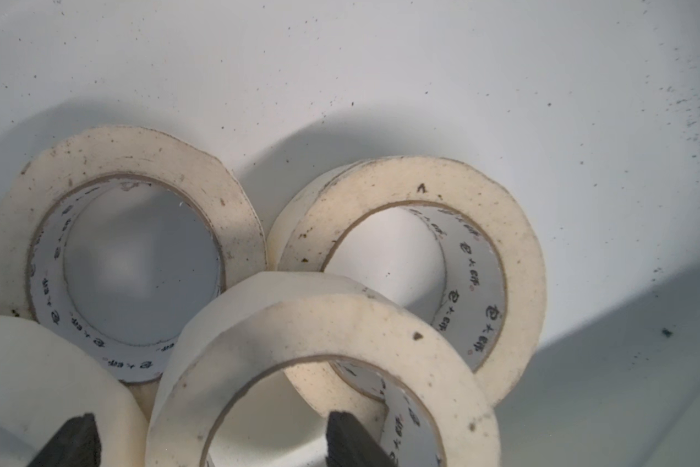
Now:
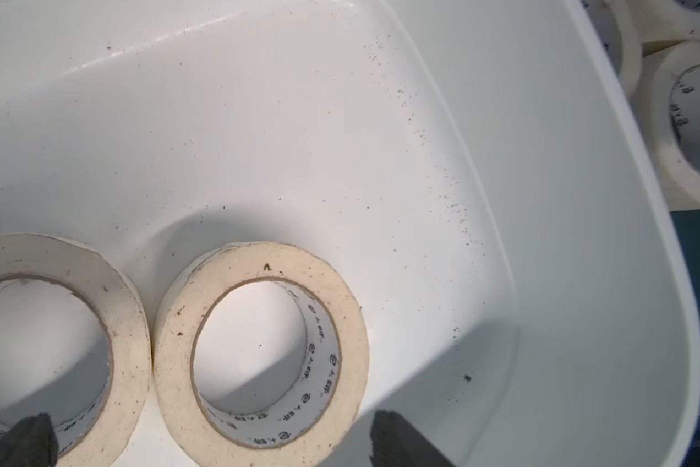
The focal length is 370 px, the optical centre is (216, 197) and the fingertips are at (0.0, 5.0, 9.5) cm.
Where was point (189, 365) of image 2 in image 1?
[313, 300]
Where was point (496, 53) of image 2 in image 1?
out of view
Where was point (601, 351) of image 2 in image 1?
out of view
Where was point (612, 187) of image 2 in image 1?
out of view
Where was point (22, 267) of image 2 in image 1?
[132, 166]
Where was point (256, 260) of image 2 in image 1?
[409, 178]
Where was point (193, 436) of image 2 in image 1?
[312, 378]
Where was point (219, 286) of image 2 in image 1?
[357, 207]
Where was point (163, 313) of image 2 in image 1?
[281, 235]
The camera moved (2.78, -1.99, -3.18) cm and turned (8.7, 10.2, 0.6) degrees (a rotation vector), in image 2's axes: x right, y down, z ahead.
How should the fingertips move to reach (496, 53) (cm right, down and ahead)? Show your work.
Match in image 1: out of view, so can't triangulate
Estimated depth: about 21.1 cm
Right of the camera: about 16.0 cm
Down from the camera: about -7.7 cm
Offset = (right, down, depth) - fingertips = (16.0, -7.7, 21.1) - (0.0, 5.0, 9.5) = (16.0, -12.7, 11.6) cm
Between the fingers? no
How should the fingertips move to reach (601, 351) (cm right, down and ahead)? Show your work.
Match in image 1: out of view, so can't triangulate
Estimated depth: about 21.2 cm
Right of the camera: about 22.2 cm
Down from the camera: about 8.2 cm
Offset = (right, down, depth) - fingertips = (22.2, 8.2, 21.2) - (0.0, 5.0, 9.5) = (22.2, 3.2, 11.7) cm
Between the fingers? no
